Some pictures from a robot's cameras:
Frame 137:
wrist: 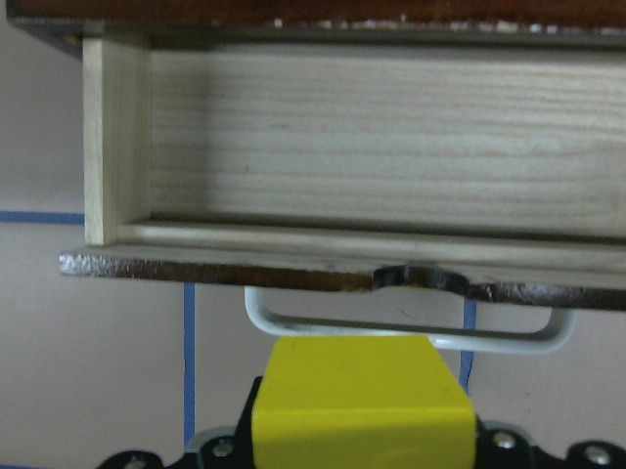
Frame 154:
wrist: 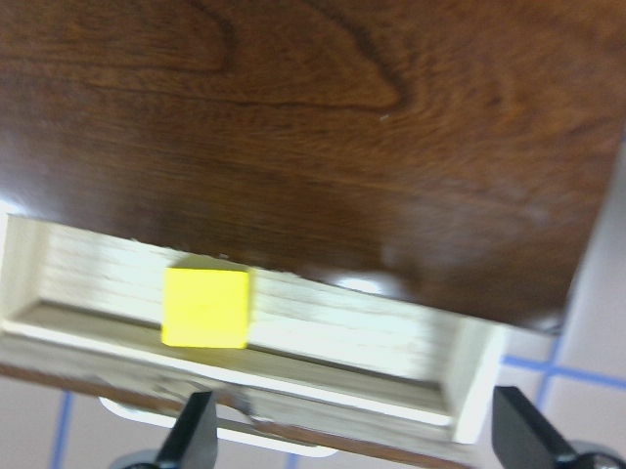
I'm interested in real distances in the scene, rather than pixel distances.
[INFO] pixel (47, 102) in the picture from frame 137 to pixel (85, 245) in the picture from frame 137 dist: 24.7 cm
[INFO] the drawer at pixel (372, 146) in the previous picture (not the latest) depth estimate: 25.5 cm
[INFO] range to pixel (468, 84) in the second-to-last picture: 24.8 cm
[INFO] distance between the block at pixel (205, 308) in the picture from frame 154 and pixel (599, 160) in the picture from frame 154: 24.7 cm
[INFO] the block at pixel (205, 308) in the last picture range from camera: 30.3 cm
